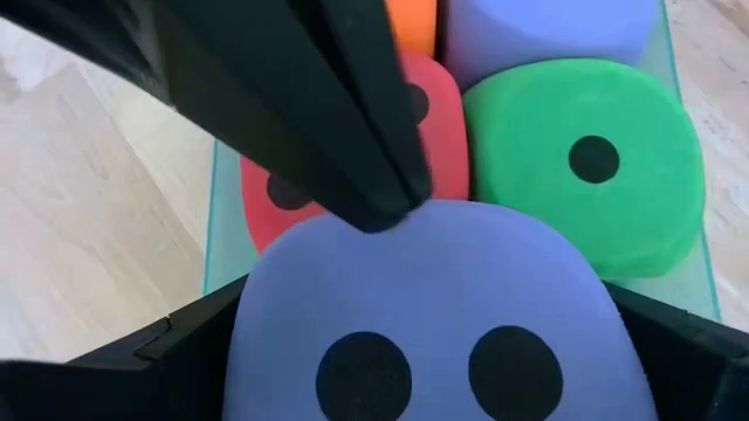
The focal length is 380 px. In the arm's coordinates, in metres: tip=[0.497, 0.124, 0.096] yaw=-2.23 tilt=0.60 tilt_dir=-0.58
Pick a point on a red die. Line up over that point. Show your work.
Red die: at (276, 205)
Going straight down, the gripper lands at: (412, 280)
Offset right in the picture: about -0.043 m
Offset up in the picture: about 0.024 m
Picture right, in the arm's axes = (cos(yaw), sin(yaw)) = (cos(-2.23), sin(-2.23)) = (-0.612, -0.790)
Picture up, in the arm's axes = (-sin(yaw), cos(yaw)) = (0.790, -0.612)
Move = offset right * picture right + offset up * picture up = -0.043 * (-0.612, -0.790) + 0.024 * (0.790, -0.612) = (0.045, 0.019) m
Target = tip + move = (0.497, 0.124) + (0.045, 0.019) = (0.542, 0.143) m
Distance to move = sqrt(0.045^2 + 0.019^2) = 0.049 m
Already lined up (within 0.02 m)? 0.049 >= 0.02, so no
